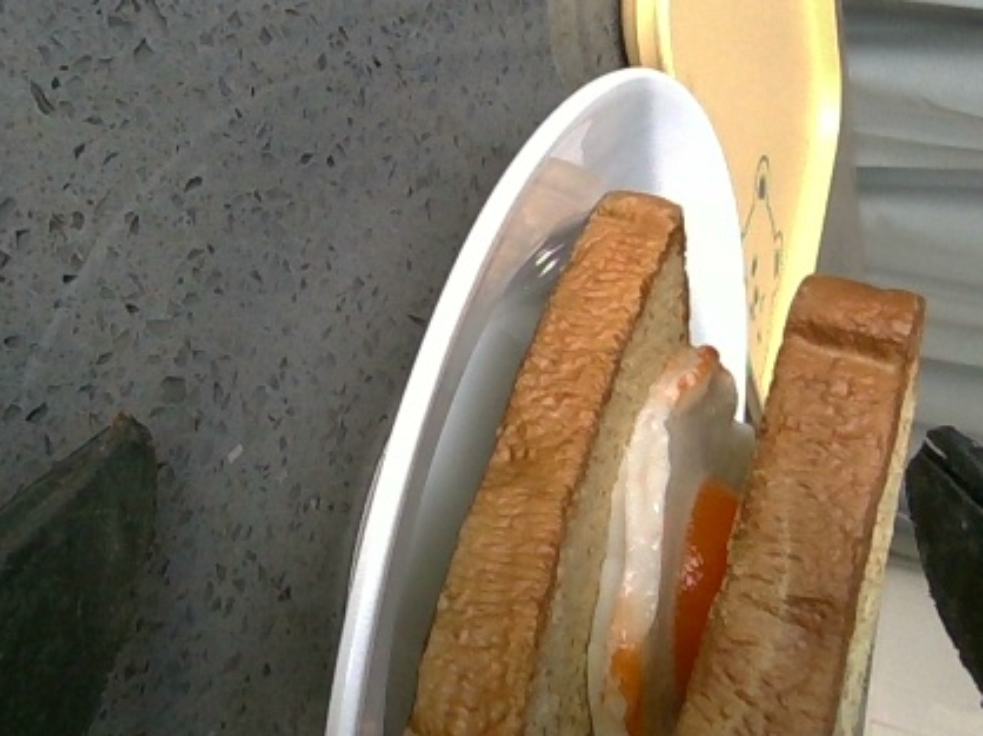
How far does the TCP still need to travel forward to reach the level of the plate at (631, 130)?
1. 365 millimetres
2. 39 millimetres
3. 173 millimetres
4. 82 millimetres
4.
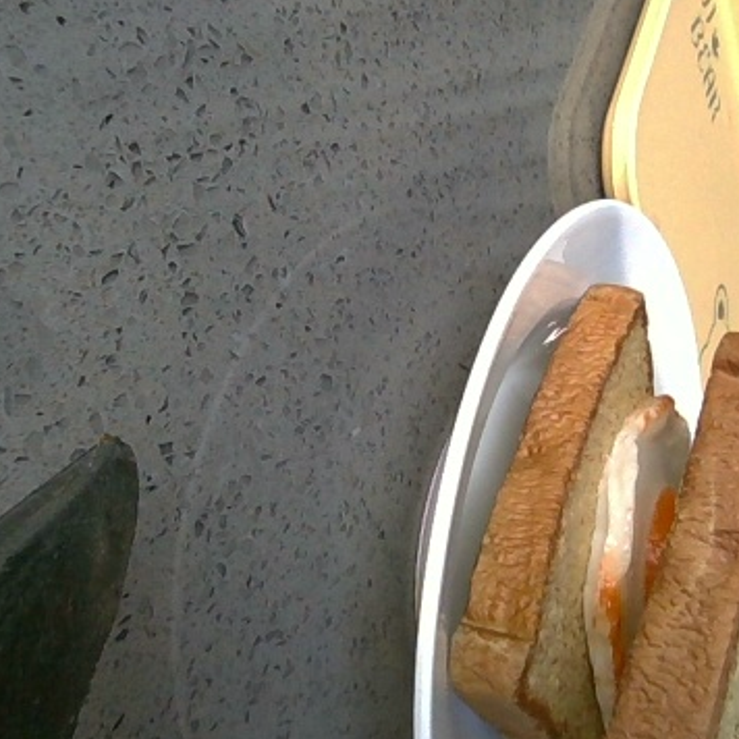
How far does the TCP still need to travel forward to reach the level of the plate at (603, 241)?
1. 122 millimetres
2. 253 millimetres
1.
